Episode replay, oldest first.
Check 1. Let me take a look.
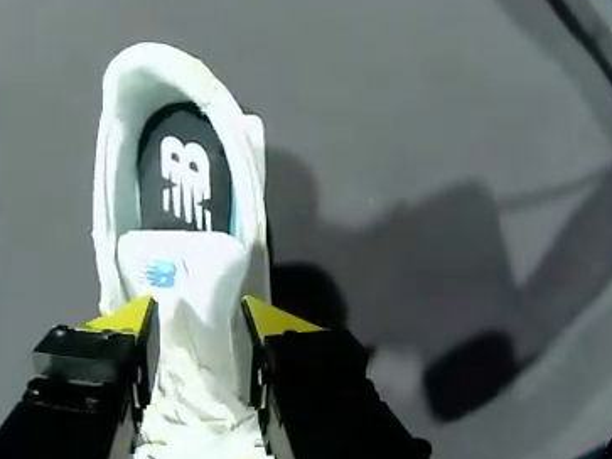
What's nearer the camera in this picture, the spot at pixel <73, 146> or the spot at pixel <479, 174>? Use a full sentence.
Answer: In the depth comparison of the spot at pixel <73, 146> and the spot at pixel <479, 174>, the closer one is the spot at pixel <73, 146>.
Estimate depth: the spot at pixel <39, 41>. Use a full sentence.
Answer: Looking through the camera, the spot at pixel <39, 41> is about 8.7 inches away.
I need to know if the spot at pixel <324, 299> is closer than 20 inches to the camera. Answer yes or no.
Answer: Yes.
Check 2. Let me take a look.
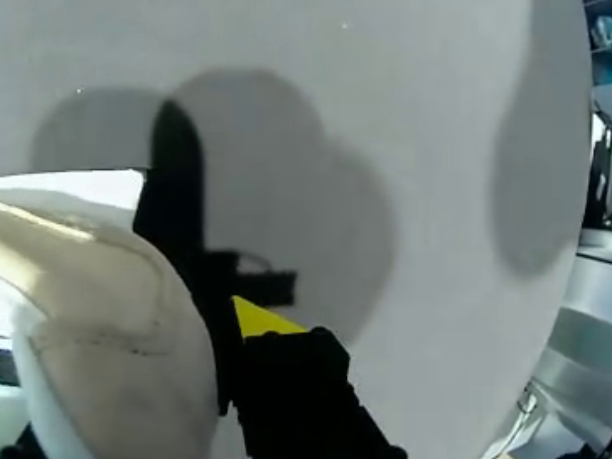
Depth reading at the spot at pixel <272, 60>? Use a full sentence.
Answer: The camera is separated from the spot at pixel <272, 60> by 5.3 inches.
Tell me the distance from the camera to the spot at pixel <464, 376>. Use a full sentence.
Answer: Along the camera's viewing axis, the spot at pixel <464, 376> is 8.3 inches out.
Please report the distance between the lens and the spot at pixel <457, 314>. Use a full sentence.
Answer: From where the picture was taken, the spot at pixel <457, 314> is about 7.7 inches away.
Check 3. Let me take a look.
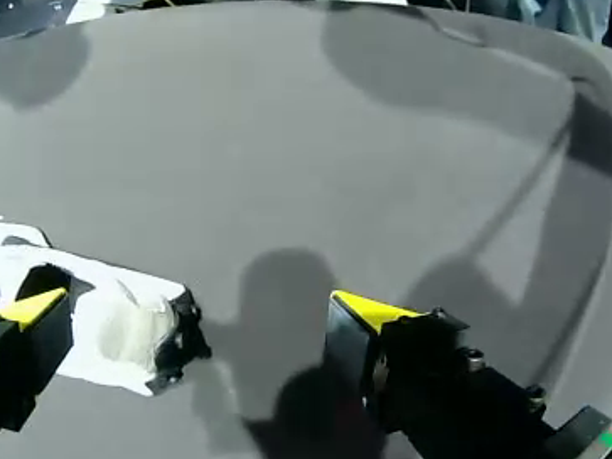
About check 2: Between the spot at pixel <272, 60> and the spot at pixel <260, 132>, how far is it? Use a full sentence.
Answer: From the spot at pixel <260, 132> to the spot at pixel <272, 60> it is 1.2 inches.
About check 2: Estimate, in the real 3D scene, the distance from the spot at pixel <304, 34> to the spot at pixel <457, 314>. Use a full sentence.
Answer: The spot at pixel <304, 34> and the spot at pixel <457, 314> sit about 6.7 inches from each other.
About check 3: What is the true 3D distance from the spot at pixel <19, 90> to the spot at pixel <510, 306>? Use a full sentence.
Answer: The distance from the spot at pixel <19, 90> to the spot at pixel <510, 306> is 22.8 inches.
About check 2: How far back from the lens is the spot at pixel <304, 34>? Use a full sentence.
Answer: From the lens, the spot at pixel <304, 34> is about 5.4 inches away.
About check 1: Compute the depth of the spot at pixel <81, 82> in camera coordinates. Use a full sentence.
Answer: The spot at pixel <81, 82> sits 8.9 inches from the camera.
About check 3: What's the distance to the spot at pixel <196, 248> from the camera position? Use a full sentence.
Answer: From where the picture was taken, the spot at pixel <196, 248> is about 10.7 inches away.
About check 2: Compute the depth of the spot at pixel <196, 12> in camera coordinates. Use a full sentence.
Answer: Relative to the camera, the spot at pixel <196, 12> sits at a depth of 4.8 inches.
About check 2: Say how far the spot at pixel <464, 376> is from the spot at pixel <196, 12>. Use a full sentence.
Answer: The estimated distance from the spot at pixel <196, 12> to the spot at pixel <464, 376> is 10.2 inches.
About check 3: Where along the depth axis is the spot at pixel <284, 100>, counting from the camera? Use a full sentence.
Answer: The depth of the spot at pixel <284, 100> is 12.3 inches.
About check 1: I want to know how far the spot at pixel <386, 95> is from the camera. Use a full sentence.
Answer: The spot at pixel <386, 95> has a depth from the camera of 10.0 inches.
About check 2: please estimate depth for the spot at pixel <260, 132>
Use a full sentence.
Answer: The z-distance from the camera to the spot at pixel <260, 132> is 5.5 inches.
